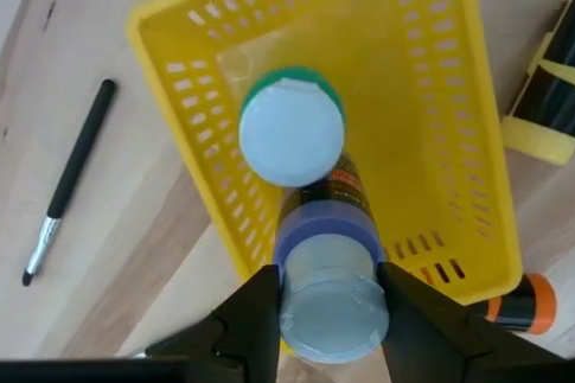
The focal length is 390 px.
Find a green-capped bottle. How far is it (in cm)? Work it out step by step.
Pixel: (292, 128)
Edge pixels: (267, 84), (315, 180)
Size in the image = √((315 − 267)² + (180 − 84)²) = 107 px
Physical size ≈ 2.7 cm
Distance = focal length × physical size / size in the image = 390 × 2.7 / 107 = 9.8 cm
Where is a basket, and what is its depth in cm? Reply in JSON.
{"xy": [454, 142], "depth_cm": 16.4}
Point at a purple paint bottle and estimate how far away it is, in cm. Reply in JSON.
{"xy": [324, 279], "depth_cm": 9.0}
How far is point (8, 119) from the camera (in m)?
0.197
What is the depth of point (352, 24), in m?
0.177
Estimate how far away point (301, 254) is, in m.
0.101
